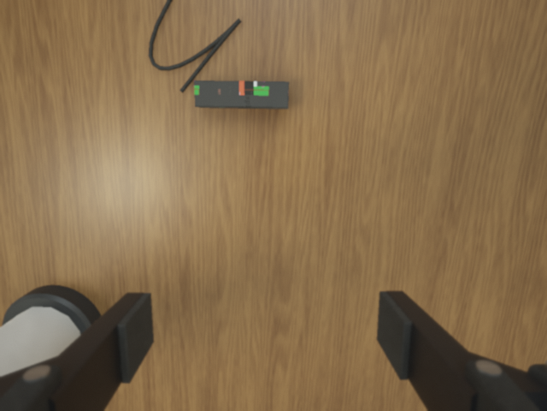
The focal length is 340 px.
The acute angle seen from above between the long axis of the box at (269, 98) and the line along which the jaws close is 1°.
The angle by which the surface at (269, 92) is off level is 0°.
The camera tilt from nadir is 14°.
